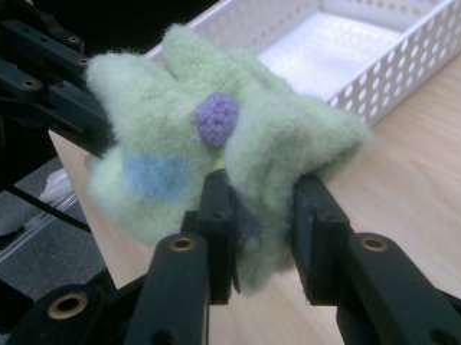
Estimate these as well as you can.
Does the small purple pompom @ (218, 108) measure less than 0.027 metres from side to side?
yes
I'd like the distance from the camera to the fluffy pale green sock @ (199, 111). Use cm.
It's 9.4 centimetres away.
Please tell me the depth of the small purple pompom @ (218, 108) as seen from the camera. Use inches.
It's roughly 3.6 inches from the lens.
